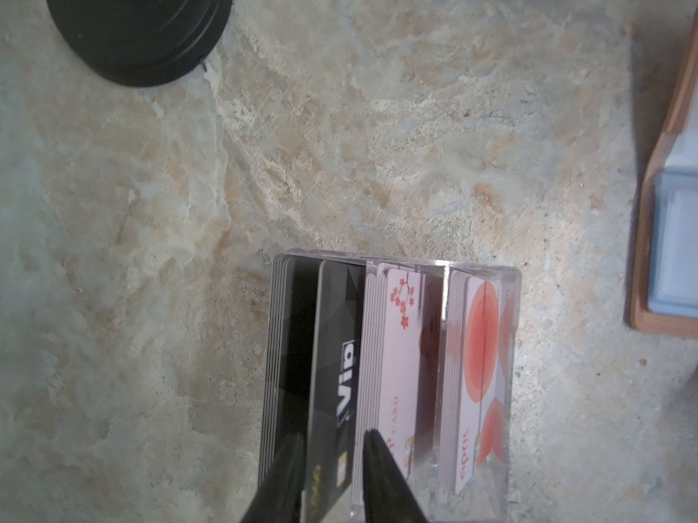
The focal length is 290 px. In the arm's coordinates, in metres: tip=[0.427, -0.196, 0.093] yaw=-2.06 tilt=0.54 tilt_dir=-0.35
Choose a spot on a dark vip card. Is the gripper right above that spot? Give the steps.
Dark vip card: at (336, 353)
Spot straight below the gripper: (335, 428)
Gap right in the image ≈ 0.000 m
Gap up in the image ≈ 0.024 m
Image right, in the arm's axes = (cos(yaw), sin(yaw)) = (cos(-2.06), sin(-2.06)) = (-0.470, -0.883)
Image up, in the arm's axes = (-sin(yaw), cos(yaw)) = (0.883, -0.470)
Move = gap right × image right + gap up × image up = 0.000 × (-0.470, -0.883) + 0.024 × (0.883, -0.470) = (0.021, -0.011) m
Goal = tip + move = (0.427, -0.196) + (0.021, -0.011) = (0.448, -0.207) m
Distance to move = √(0.021² + (-0.011)²) = 0.024 m
Lined up (within 0.02 m)? 0.024 ≥ 0.02, so no
